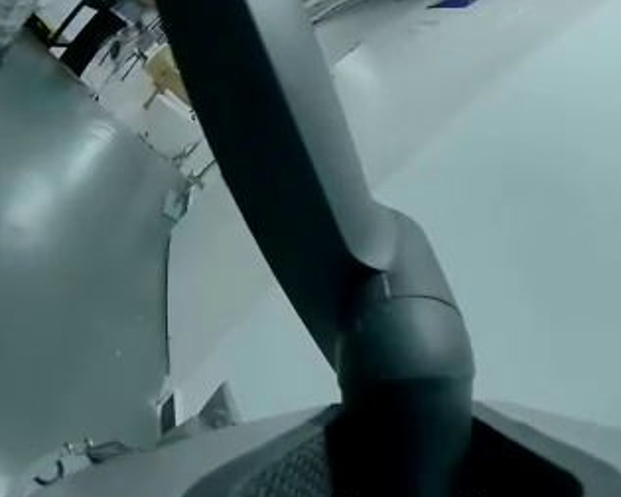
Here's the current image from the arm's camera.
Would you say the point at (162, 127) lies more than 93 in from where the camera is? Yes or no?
yes

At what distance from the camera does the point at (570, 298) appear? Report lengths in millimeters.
277

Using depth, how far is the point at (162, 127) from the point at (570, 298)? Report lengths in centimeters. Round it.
378

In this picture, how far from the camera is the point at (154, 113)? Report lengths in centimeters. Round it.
312

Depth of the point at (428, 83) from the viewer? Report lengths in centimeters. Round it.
77

